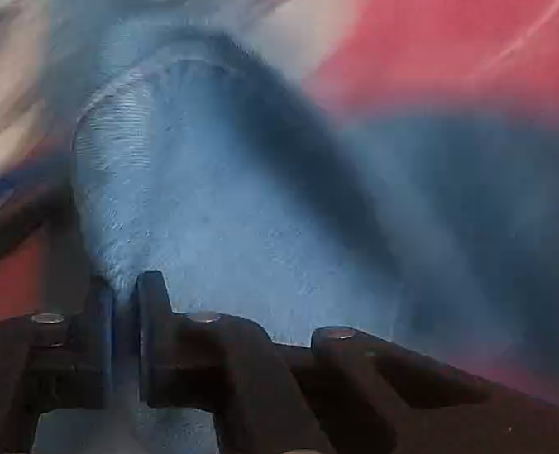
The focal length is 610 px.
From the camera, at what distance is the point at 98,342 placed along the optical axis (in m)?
0.10

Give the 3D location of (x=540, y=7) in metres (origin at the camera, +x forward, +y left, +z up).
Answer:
(0.209, -0.101, 0.076)

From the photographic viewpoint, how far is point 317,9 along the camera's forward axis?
29.2cm

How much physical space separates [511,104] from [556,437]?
16.1 centimetres

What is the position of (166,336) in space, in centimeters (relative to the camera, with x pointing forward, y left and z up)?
(10.2, 1.8, -1.8)

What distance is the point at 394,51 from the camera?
0.25m

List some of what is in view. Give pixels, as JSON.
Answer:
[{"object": "jeans", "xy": [198, 169]}]

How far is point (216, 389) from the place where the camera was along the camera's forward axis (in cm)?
9.3

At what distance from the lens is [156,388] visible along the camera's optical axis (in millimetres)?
94

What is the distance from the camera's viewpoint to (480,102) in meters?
0.22

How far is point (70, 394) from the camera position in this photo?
9.1 cm

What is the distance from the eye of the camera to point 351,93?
0.856ft
